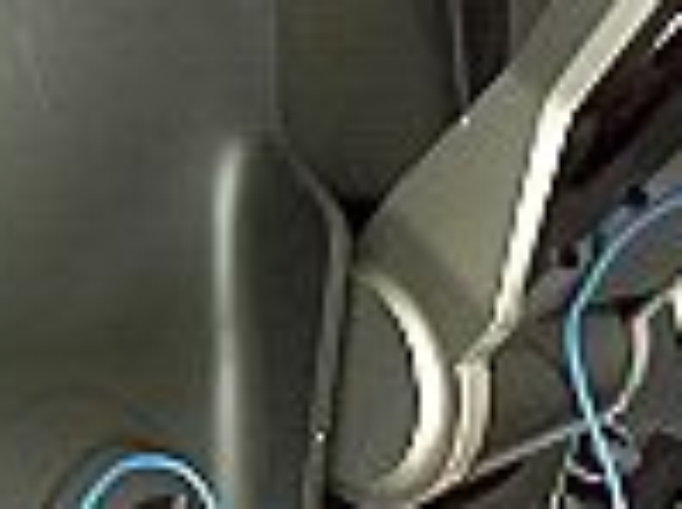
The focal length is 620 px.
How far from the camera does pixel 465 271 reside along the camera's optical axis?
244mm

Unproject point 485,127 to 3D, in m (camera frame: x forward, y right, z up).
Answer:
(0.245, 0.053, 0.048)

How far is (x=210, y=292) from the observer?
0.27 meters

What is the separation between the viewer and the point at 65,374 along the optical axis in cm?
22.8

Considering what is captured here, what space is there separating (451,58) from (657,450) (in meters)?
1.05

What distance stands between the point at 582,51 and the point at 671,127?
4.1 centimetres

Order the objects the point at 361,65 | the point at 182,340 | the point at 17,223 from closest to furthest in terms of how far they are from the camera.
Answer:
the point at 17,223, the point at 182,340, the point at 361,65

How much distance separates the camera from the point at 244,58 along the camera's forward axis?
28.4cm

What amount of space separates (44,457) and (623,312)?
0.918 ft

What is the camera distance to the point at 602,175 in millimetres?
235

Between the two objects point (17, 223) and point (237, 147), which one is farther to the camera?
point (237, 147)

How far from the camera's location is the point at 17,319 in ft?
0.70

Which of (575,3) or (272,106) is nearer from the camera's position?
(575,3)

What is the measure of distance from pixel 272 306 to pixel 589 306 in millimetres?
149

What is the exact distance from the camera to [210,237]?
0.27m

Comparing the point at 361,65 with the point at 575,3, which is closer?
the point at 575,3

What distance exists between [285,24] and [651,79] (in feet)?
0.60

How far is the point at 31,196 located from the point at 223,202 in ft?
0.27

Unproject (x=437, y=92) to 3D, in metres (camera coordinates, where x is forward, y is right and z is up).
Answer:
(0.432, 0.062, 0.108)

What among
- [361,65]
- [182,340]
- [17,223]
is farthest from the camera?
[361,65]

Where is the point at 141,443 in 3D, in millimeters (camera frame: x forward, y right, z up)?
(252, -85, -81)

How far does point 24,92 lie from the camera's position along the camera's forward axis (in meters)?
0.21

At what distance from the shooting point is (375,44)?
0.39m
